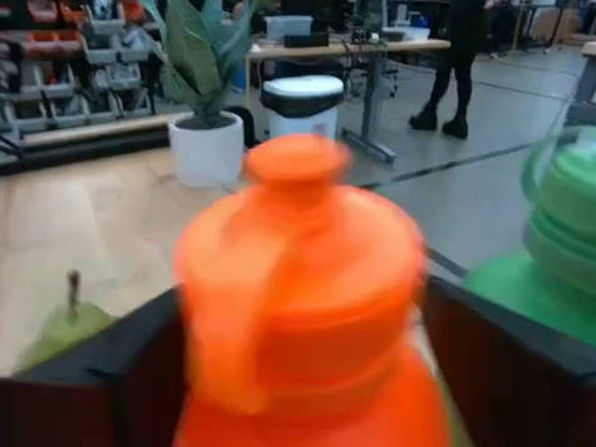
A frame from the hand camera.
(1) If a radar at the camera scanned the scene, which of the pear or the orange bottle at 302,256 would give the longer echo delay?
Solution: the pear
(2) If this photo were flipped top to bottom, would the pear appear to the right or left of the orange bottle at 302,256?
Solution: left
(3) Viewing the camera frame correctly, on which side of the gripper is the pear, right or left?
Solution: left
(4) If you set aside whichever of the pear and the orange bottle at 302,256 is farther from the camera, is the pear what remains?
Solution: no
